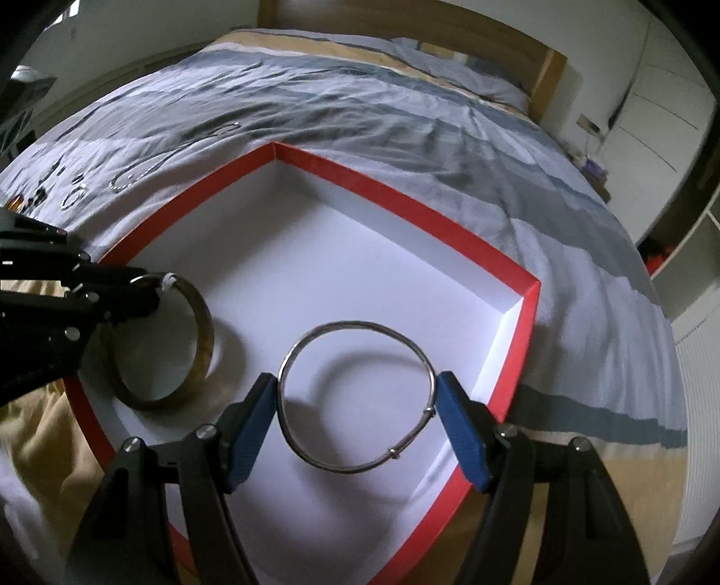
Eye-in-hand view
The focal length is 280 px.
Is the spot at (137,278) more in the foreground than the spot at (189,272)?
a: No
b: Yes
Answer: b: Yes
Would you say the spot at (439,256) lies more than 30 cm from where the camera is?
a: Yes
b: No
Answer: b: No
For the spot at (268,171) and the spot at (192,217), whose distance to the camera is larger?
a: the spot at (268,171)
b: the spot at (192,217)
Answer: a: the spot at (268,171)
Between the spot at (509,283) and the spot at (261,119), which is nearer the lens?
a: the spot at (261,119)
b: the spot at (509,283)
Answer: b: the spot at (509,283)
